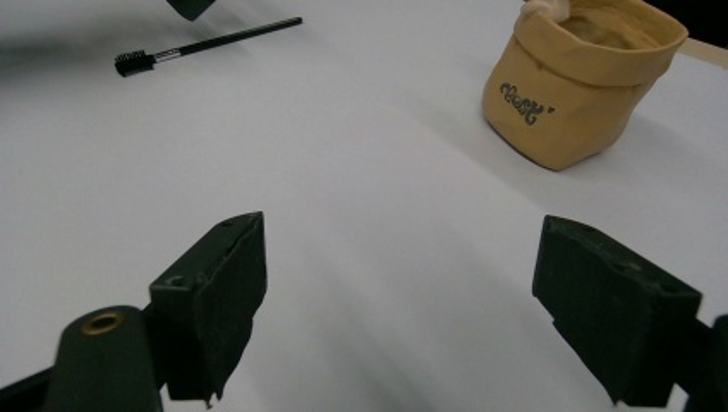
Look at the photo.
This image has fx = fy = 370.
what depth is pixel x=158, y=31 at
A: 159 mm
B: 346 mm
B
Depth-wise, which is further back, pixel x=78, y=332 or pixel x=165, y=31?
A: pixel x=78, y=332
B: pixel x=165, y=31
B
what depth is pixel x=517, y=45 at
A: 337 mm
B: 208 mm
B
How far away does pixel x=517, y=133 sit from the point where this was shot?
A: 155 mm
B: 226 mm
B
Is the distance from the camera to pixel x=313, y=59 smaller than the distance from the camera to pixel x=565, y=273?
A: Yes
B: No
B
